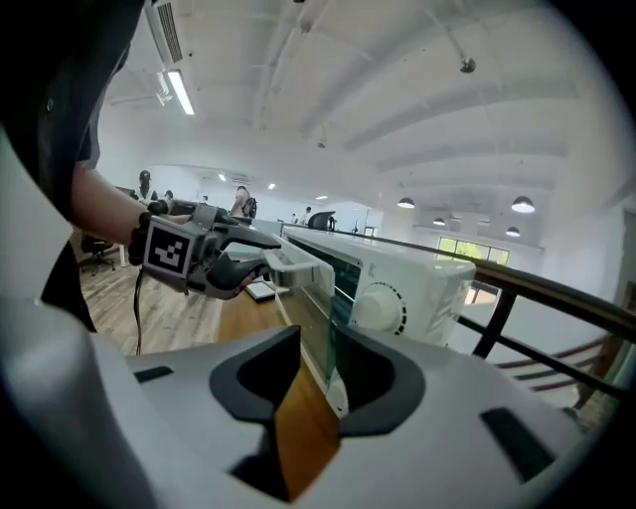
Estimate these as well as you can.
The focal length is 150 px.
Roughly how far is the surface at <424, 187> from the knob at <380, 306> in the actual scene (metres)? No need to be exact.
approx. 5.7 m

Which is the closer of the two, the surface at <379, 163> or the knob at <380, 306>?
the knob at <380, 306>

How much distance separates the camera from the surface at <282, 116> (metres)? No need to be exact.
approx. 2.7 m

